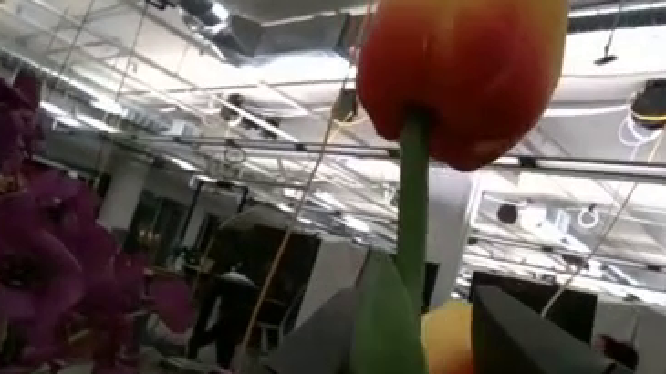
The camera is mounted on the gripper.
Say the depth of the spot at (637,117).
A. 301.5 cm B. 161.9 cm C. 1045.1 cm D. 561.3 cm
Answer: A
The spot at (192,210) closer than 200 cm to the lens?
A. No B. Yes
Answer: A
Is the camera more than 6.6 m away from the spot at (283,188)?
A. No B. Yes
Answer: A
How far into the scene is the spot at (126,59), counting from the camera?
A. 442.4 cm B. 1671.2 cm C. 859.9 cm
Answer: A
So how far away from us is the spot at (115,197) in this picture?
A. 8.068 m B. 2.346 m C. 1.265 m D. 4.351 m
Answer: D
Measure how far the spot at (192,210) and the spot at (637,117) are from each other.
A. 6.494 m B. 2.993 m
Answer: B
